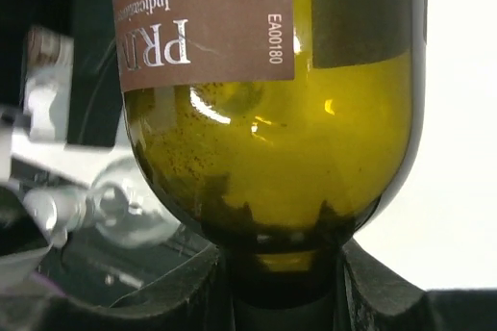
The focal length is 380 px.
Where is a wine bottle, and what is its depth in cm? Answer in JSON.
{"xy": [271, 78], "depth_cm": 7.4}
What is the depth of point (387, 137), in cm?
8.6
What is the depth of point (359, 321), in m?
0.065
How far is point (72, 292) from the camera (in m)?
0.543
